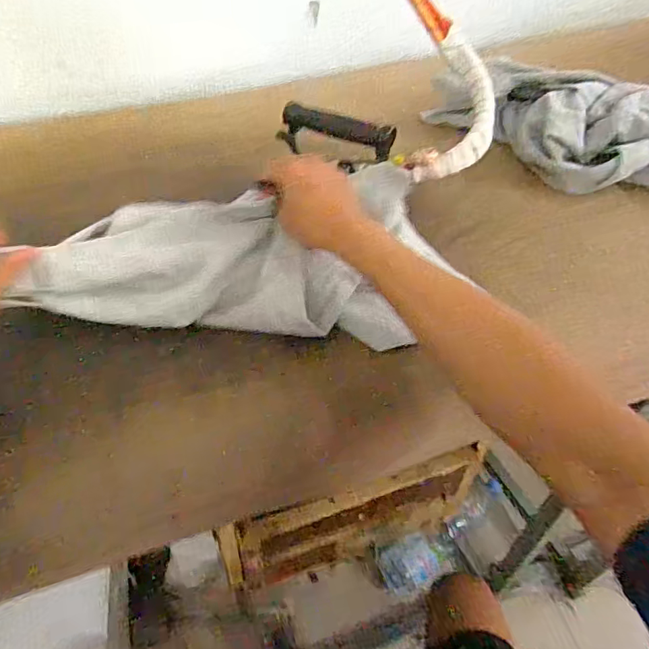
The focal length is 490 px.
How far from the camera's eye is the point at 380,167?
0.506 metres

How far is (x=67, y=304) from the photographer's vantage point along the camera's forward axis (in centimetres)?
45.2

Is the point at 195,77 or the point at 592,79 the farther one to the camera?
the point at 195,77

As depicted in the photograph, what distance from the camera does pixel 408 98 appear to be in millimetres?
842

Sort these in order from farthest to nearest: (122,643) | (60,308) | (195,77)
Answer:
(195,77) > (122,643) > (60,308)

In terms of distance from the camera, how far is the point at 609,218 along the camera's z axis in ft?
2.494

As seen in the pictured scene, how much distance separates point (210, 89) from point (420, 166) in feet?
2.491

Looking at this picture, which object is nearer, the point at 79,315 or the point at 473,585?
the point at 79,315

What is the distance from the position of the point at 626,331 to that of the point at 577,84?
14.95 inches

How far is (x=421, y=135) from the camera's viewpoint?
856mm

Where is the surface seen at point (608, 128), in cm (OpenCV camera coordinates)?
(36.5, -26.5, 68.1)

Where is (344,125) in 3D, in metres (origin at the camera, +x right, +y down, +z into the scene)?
(0.020, -0.258, 0.607)

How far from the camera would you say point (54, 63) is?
960 mm

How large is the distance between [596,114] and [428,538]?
2.896 ft

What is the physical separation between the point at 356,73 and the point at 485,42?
28.82 inches

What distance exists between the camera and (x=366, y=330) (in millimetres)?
500

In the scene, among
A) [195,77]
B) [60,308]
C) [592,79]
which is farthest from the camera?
[195,77]

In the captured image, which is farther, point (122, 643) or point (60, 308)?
point (122, 643)

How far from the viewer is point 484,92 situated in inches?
23.58

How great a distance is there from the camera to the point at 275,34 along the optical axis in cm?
105.8

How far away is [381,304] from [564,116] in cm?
42.9

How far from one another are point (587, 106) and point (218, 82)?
801 mm

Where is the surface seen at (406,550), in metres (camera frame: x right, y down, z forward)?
(0.158, 0.471, 1.141)
